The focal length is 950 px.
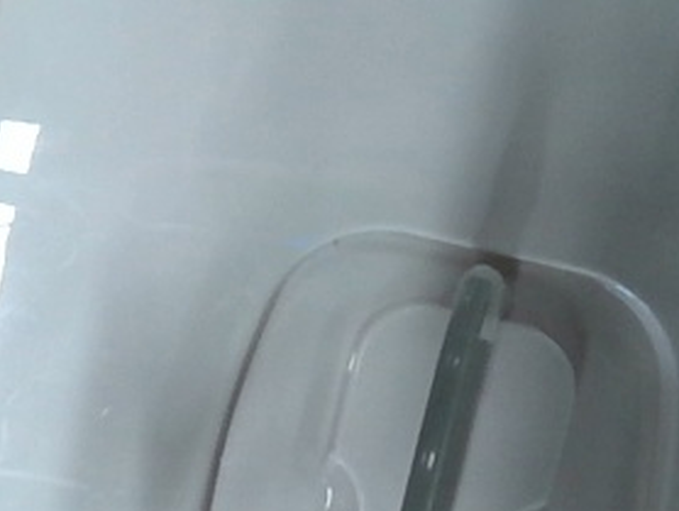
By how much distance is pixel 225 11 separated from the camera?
0.635 ft

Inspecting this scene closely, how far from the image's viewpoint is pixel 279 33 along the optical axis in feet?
0.637

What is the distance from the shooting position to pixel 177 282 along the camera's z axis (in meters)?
0.197

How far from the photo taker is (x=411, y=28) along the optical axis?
195 mm

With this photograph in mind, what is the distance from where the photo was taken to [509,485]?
204 millimetres

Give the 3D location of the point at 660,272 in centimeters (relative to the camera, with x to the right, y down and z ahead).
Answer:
(6.8, 0.4, 20.1)

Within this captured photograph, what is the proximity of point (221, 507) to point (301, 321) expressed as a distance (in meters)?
0.044

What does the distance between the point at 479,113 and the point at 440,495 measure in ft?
0.266

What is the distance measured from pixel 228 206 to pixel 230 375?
0.116 ft

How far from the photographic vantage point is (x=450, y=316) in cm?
20.0

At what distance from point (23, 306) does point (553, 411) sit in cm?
11.4

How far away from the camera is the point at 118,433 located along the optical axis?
198mm

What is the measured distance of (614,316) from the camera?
0.202m

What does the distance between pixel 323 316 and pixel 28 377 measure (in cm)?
6.3

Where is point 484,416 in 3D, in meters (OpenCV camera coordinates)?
(0.031, 0.035, 0.203)

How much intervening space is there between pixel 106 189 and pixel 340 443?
7.3 centimetres

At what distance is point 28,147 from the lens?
19.4 centimetres

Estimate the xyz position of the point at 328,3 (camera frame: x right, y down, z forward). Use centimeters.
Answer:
(-0.2, -5.1, 19.4)
